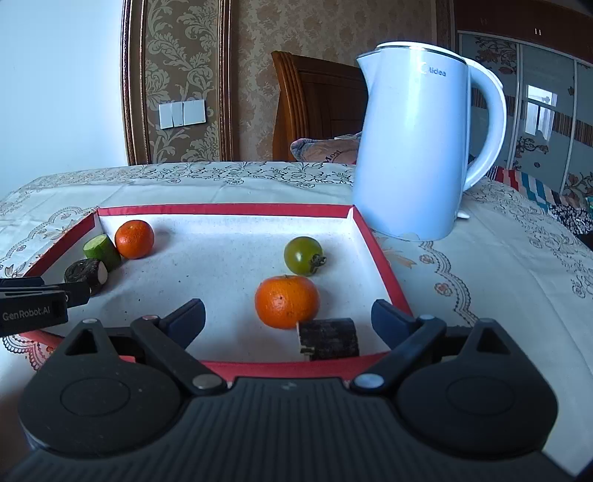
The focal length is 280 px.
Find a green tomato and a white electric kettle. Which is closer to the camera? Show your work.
Green tomato: at (303, 256), depth: about 22.8 cm
White electric kettle: at (419, 144), depth: about 27.3 cm
Compare the depths: 22.8 < 27.3
Answer: green tomato
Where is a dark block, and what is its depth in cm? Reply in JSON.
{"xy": [329, 338], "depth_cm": 14.5}
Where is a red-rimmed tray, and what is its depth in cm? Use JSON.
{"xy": [222, 210], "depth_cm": 29.7}
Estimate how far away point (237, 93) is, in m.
1.030
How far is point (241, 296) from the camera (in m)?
0.219
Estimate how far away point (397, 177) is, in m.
0.296
